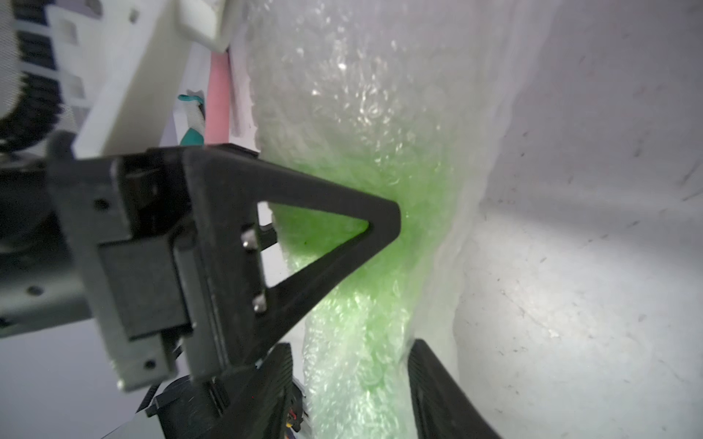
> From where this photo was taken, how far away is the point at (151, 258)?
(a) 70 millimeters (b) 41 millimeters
a
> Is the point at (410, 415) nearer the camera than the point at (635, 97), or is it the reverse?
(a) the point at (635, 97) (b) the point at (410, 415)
a
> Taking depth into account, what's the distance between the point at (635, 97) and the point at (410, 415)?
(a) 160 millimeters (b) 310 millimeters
a
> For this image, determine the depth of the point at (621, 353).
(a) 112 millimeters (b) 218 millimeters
a
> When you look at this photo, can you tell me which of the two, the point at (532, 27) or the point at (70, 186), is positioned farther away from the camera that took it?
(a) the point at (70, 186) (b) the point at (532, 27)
b
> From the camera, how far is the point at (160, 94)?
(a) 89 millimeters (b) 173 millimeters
a
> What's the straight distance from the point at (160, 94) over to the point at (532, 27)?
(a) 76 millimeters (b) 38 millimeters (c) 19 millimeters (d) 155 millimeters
d
